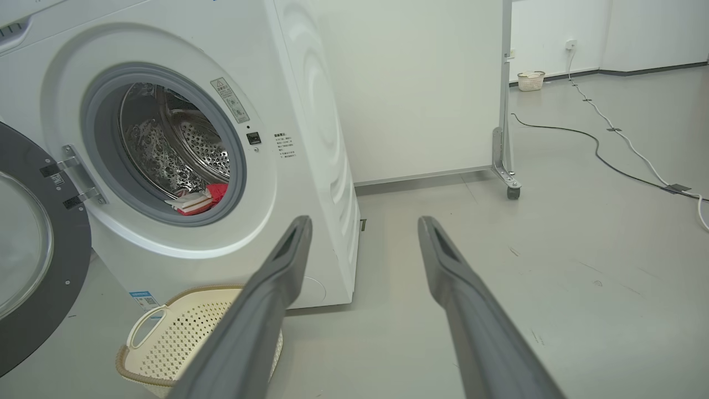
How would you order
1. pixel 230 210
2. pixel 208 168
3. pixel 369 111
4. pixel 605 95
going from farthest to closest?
pixel 605 95 → pixel 369 111 → pixel 208 168 → pixel 230 210

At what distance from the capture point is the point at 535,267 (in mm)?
701

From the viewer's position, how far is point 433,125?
102.0 cm

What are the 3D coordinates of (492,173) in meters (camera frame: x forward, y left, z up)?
(1.187, -0.611, 0.102)

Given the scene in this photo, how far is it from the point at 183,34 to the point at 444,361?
0.715m

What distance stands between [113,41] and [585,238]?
1136 mm

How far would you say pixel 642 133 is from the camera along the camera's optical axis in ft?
4.082

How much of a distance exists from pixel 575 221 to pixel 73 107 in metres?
1.253

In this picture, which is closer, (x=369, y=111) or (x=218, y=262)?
(x=218, y=262)

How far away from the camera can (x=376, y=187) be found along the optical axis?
1.265 meters

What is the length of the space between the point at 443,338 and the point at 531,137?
129.9cm

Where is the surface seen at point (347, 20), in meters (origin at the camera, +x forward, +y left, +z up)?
(0.856, 0.014, 0.550)

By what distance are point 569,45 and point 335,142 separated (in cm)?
281.4

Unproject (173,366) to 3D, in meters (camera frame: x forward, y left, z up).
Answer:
(0.590, 0.389, -0.371)

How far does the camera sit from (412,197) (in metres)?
1.128

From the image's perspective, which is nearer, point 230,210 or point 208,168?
point 230,210

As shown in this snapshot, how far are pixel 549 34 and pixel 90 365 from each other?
11.379 ft

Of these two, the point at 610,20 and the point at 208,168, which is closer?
the point at 208,168

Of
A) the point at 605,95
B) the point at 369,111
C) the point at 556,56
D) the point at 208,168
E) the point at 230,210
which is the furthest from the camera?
the point at 556,56

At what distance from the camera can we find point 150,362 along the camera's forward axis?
0.541 m

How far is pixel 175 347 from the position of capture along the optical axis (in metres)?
0.605

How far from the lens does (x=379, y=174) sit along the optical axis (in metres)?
1.153

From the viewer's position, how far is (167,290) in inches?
26.30
